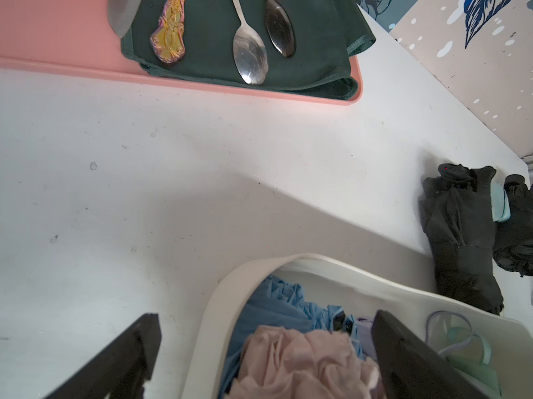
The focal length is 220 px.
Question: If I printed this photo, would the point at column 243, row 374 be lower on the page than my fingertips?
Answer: Yep.

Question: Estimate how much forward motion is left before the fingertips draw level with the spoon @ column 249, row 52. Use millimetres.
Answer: About 189 millimetres along the axis.

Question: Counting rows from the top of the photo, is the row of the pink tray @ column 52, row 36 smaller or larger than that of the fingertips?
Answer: The row number is smaller for the pink tray @ column 52, row 36.

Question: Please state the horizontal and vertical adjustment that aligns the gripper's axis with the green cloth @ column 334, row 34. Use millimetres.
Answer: You'd move 80 millimetres to the right and 128 millimetres up.

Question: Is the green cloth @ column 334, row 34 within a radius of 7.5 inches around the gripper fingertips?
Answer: nope

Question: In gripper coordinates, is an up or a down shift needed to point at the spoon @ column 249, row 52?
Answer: To aim directly at the spoon @ column 249, row 52, the end effector must shift, in its own frame, up.

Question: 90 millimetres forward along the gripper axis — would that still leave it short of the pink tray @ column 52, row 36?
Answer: yep

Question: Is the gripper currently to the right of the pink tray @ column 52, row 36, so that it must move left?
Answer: yep

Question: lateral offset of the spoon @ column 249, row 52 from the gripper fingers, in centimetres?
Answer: Should be 1.7 centimetres to the left.

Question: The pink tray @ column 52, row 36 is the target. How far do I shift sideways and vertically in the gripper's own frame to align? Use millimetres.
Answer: In the end effector's frame, pointing the fingers straight at the pink tray @ column 52, row 36 calls for a shift of 146 millimetres to the left and 110 millimetres up.

